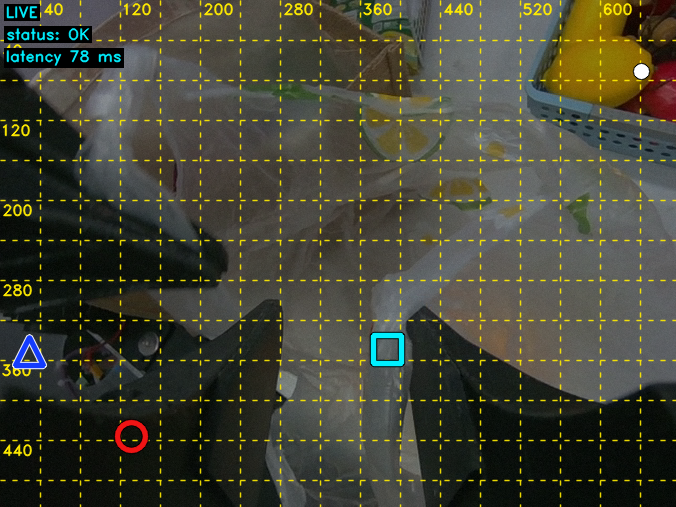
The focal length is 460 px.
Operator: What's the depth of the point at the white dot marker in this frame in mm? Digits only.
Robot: 388
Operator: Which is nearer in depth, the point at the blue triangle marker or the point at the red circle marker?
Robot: point at the red circle marker
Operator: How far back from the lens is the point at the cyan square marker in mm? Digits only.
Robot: 135
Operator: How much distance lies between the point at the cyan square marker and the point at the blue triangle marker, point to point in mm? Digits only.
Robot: 682
